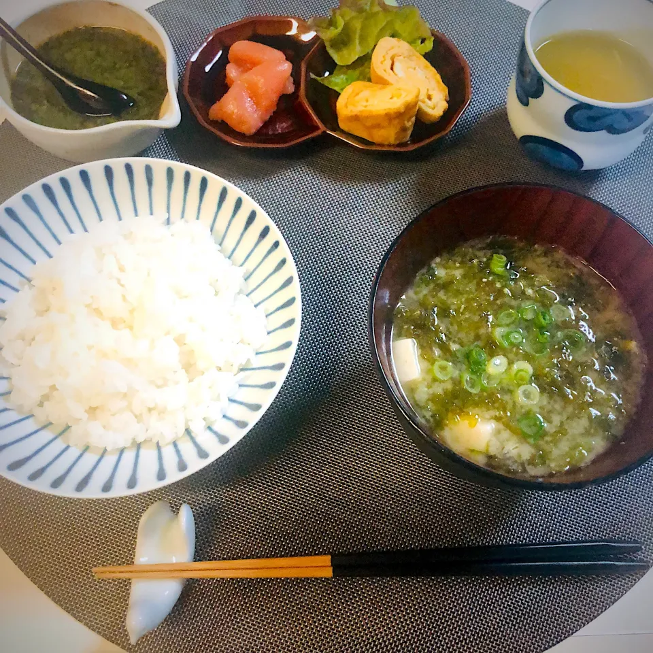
Input: Check the length of the white ceramic chopstick rest.
1) 5.8 cm 2) 4.0 cm
Output: 1)
Input: Say the depth of the wooden dish located at x=422, y=130.
1) 21.7 cm 2) 12.3 cm 3) 38.5 cm 4) 6.9 cm
Output: 3)
Input: I need the width of the white ceramic chopstick rest.
1) 3.7 cm 2) 2.1 cm
Output: 2)
